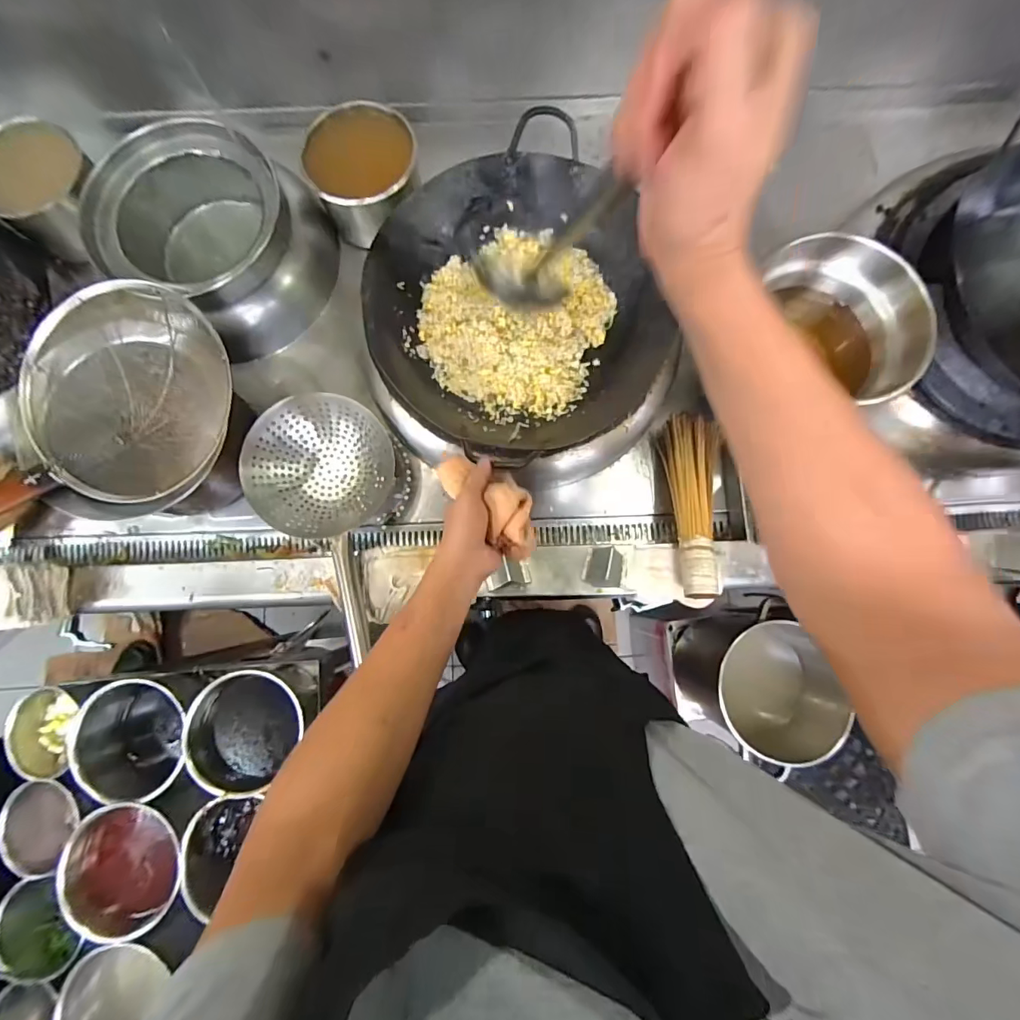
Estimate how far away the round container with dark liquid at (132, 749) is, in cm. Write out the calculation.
Edge pixels: (125, 678), (125, 802)
True size ≈ 17.7 cm
Size in pixels = 802 - 678 = 124 px
Focal length ≈ 460 px
Depth = focal length * true size / size in pixels = 460 * 17.7 / 124 = 65.7 cm
